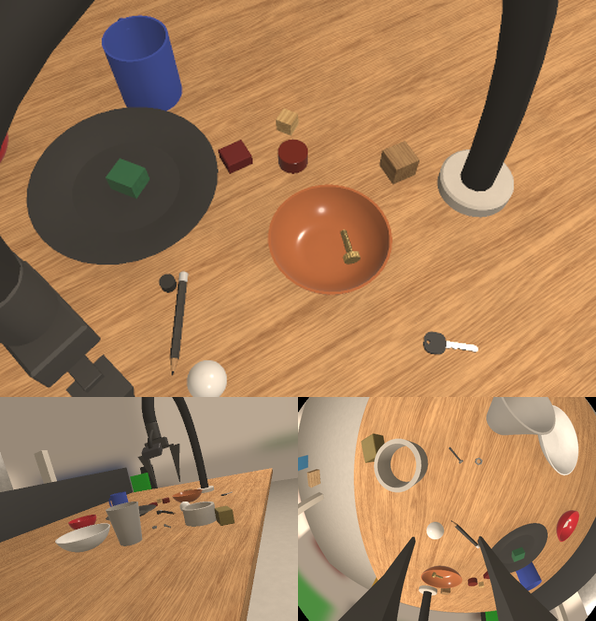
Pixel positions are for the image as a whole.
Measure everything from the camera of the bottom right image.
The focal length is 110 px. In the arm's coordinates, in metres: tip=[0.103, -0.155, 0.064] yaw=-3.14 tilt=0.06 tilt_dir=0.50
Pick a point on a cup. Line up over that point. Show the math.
Cup: pixel (512, 424)
Where the gripper would land: (449, 502)
Offset right in the picture ≈ 0.079 m
Offset up in the picture ≈ 0.143 m
Picture right, in the arm's axes = (cos(yaw), sin(yaw)) = (cos(-3.14), sin(-3.14)) = (-1.000, -0.002)
Picture up, in the arm's axes = (-sin(yaw), cos(yaw)) = (0.002, -1.000)
Move = offset right × picture right + offset up × picture up = 0.079 × (-1.000, -0.002) + 0.143 × (0.002, -1.000) = (-0.079, -0.143) m
New position = tip + move = (0.103, -0.155) + (-0.079, -0.143) = (0.024, -0.298) m
Length of the move = √((-0.079)² + (-0.143)²) = 0.163 m
Lined up before moving (within 0.02 m)? 0.163 ≥ 0.02, so no
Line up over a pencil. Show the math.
Pencil: pixel (466, 535)
Where the gripper would land: (449, 502)
Offset right in the picture ≈ 0.040 m
Offset up in the picture ≈ -0.080 m
Picture right, in the arm's axes = (cos(yaw), sin(yaw)) = (cos(-3.14), sin(-3.14)) = (-1.000, -0.002)
Picture up, in the arm's axes = (-sin(yaw), cos(yaw)) = (0.002, -1.000)
Move = offset right × picture right + offset up × picture up = 0.040 × (-1.000, -0.002) + (-0.080) × (0.002, -1.000) = (-0.040, 0.080) m
New position = tip + move = (0.103, -0.155) + (-0.040, 0.080) = (0.063, -0.075) m
Length of the move = √((-0.040)² + 0.080²) = 0.089 m
Lined up before moving (within 0.02 m)? 0.089 ≥ 0.02, so no
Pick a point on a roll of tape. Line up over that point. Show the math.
Roll of tape: pixel (386, 468)
Where the gripper would land: (449, 502)
Offset right in the picture ≈ -0.127 m
Offset up in the picture ≈ 0.079 m
Picture right, in the arm's axes = (cos(yaw), sin(yaw)) = (cos(-3.14), sin(-3.14)) = (-1.000, -0.002)
Picture up, in the arm's axes = (-sin(yaw), cos(yaw)) = (0.002, -1.000)
Move = offset right × picture right + offset up × picture up = -0.127 × (-1.000, -0.002) + 0.079 × (0.002, -1.000) = (0.127, -0.079) m
New position = tip + move = (0.103, -0.155) + (0.127, -0.079) = (0.230, -0.234) m
Length of the move = √(0.127² + (-0.079)²) = 0.150 m
Lined up before moving (within 0.02 m)? 0.150 ≥ 0.02, so no
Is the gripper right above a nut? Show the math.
Nut: pixel (481, 461)
Where the gripper would land: (449, 502)
Offset right in the picture ≈ 0.059 m
Offset up in the picture ≈ 0.087 m
Picture right, in the arm's axes = (cos(yaw), sin(yaw)) = (cos(-3.14), sin(-3.14)) = (-1.000, -0.002)
Picture up, in the arm's axes = (-sin(yaw), cos(yaw)) = (0.002, -1.000)
Move = offset right × picture right + offset up × picture up = 0.059 × (-1.000, -0.002) + 0.087 × (0.002, -1.000) = (-0.059, -0.087) m
New position = tip + move = (0.103, -0.155) + (-0.059, -0.087) = (0.044, -0.242) m
Length of the move = √((-0.059)² + (-0.087)²) = 0.105 m
Lined up (within 0.02 m)? 0.105 ≥ 0.02, so no
